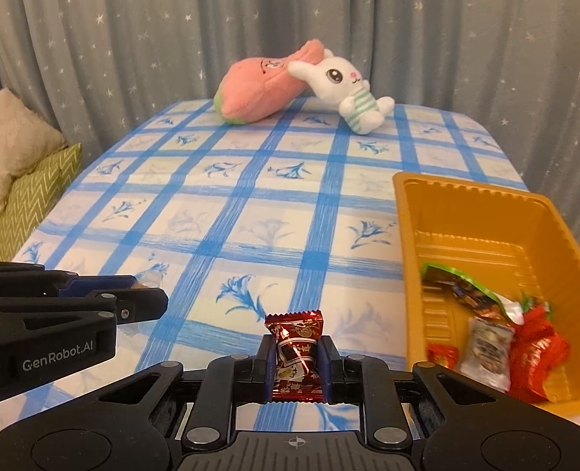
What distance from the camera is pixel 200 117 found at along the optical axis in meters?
0.693

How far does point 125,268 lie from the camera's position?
1.132ft

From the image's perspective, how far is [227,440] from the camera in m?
0.053

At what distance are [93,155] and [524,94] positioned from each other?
1455 millimetres

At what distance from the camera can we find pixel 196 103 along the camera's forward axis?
2.584 ft

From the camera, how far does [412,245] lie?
10.06 inches

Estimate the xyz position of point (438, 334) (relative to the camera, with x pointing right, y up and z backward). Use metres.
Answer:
(0.135, -0.088, -0.259)

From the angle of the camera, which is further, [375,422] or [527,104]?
[527,104]

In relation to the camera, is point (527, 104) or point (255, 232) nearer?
point (255, 232)

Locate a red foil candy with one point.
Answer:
(295,355)

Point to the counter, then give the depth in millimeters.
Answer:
(211, 227), 390 millimeters

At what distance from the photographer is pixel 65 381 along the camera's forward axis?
233 millimetres

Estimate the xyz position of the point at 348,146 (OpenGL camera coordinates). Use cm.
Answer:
(9.8, 15.4, -53.1)

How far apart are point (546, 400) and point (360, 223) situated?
280mm

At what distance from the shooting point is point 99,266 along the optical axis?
0.349 meters

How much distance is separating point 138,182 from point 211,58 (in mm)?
495

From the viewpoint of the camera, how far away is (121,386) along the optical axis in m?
0.071

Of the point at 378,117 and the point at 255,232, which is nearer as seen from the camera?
the point at 255,232

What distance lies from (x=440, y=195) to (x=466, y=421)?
32.4cm
